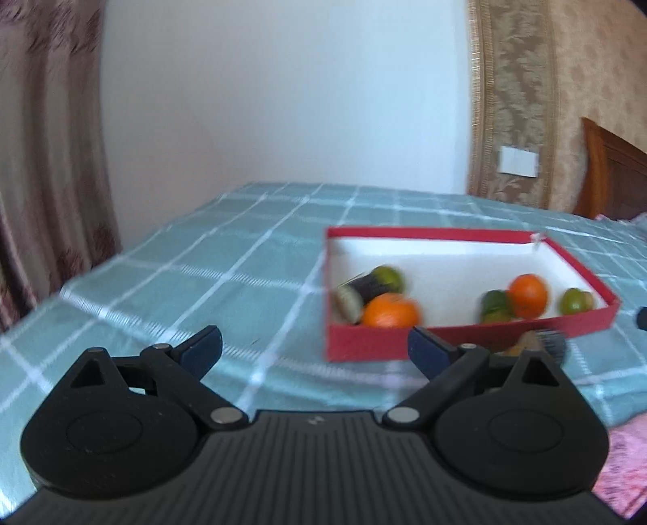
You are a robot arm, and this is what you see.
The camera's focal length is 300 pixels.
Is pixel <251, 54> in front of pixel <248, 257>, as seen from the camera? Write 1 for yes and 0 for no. 0
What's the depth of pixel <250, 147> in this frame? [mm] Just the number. 850
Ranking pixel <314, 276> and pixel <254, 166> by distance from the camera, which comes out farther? pixel <254, 166>
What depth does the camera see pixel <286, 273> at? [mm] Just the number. 319
